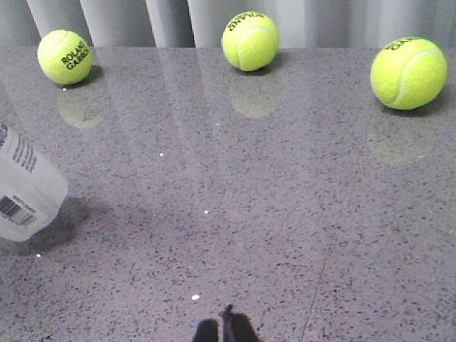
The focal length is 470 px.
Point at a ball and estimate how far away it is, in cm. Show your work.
Position in the image: (408, 68)
Endpoints: (408, 37), (408, 109)
Apparent size = 109 - 37 = 72 px
Physical size: about 6.2 cm
Distance from the camera = focal length * physical size / apparent size = 470 * 6.2 / 72 = 40.5 cm
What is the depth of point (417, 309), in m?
0.29
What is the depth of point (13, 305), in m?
0.35
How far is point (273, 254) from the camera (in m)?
0.34
